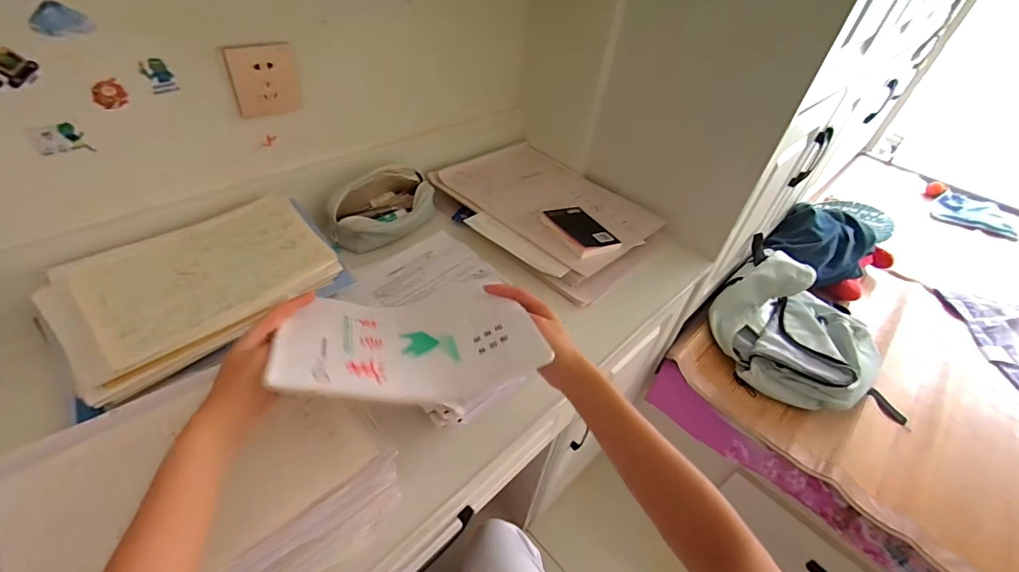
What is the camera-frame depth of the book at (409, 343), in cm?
45.1
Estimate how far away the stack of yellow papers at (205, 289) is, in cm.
54.9
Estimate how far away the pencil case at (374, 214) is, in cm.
75.8
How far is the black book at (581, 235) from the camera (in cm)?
76.4
